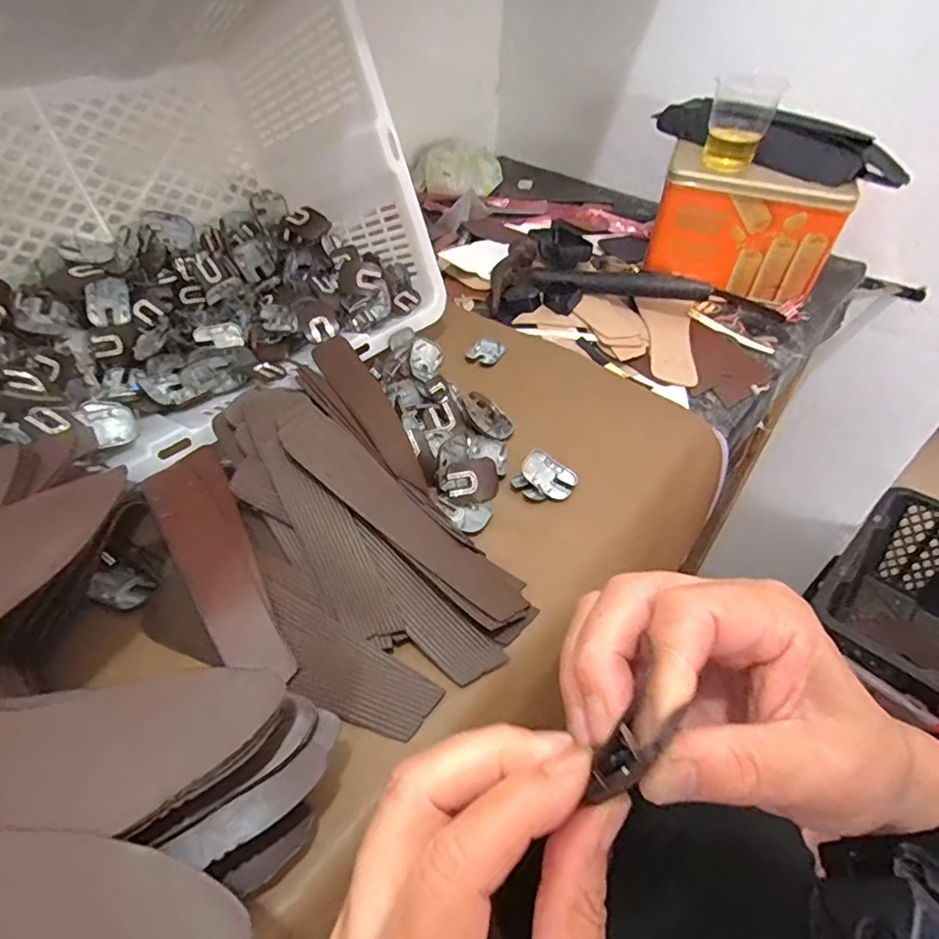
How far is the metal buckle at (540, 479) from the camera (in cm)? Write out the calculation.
Endpoints: (522, 463), (570, 495)
Real size ≈ 4.2 cm
Size in the image = √((570 − 522)² + (495 − 463)²) = 58 px
Focal length ≈ 570 px
Distance = focal length × real size / size in the image = 570 × 4.2 / 58 = 41.3 cm
